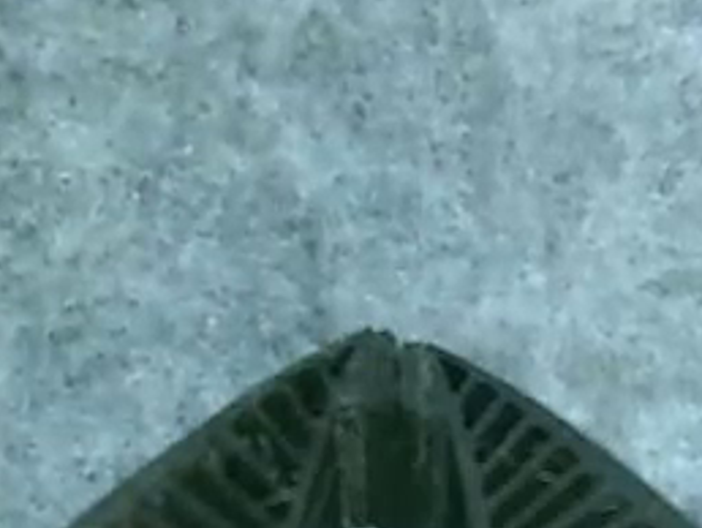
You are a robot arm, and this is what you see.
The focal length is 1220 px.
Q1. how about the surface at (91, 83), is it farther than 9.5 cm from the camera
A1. Yes

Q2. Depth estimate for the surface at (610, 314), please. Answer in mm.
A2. 139

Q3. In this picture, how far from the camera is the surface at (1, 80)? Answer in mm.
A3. 153

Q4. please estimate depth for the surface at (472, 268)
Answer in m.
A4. 0.142

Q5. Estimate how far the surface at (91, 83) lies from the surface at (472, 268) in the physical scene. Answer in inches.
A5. 2.0

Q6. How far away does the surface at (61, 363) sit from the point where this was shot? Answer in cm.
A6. 15.2

